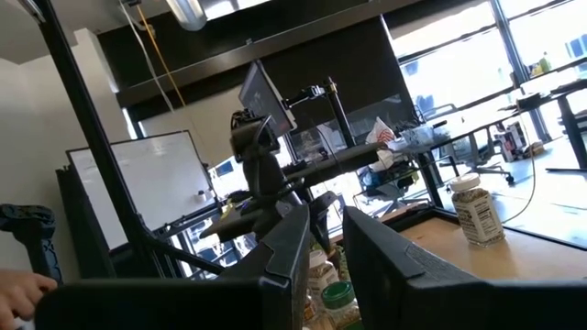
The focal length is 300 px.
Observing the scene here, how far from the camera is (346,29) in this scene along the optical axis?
343.0cm

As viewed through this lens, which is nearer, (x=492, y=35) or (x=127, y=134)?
(x=127, y=134)

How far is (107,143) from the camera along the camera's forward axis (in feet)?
2.323

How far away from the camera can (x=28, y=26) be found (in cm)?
252.8

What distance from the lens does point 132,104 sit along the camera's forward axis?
3276 mm

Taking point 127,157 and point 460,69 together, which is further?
point 460,69

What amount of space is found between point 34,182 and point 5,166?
0.718 feet

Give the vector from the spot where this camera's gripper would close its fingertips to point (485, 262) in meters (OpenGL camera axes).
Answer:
(0.248, -0.116, -0.298)

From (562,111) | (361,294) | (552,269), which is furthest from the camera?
(562,111)

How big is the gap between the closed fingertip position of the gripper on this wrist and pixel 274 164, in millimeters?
391

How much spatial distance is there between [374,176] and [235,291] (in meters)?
3.427

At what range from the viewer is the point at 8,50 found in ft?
8.768

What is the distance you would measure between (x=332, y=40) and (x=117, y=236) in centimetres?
293.9

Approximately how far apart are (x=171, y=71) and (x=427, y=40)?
3.023m

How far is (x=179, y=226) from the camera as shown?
2.904 metres

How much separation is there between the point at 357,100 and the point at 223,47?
64.72 inches

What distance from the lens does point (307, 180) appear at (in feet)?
3.851

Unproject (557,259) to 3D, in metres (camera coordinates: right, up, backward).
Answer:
(0.314, -0.114, -0.358)

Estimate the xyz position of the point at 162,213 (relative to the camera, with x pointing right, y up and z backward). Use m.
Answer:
(-1.292, -0.451, -2.818)

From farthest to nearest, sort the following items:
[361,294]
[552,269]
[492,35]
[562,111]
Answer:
[492,35], [562,111], [552,269], [361,294]

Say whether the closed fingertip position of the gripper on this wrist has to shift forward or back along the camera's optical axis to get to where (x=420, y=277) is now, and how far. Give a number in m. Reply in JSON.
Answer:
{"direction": "back", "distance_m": 0.052}

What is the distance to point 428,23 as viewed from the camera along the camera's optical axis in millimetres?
3531

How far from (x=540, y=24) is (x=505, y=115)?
181.5cm

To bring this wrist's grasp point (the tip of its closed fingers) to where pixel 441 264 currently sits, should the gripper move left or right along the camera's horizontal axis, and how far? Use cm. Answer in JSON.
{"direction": "right", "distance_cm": 2.0}

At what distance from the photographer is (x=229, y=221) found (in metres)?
1.187

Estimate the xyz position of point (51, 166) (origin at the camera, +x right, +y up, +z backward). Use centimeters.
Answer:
(-221.6, -0.5, -264.1)

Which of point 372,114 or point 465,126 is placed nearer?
point 465,126
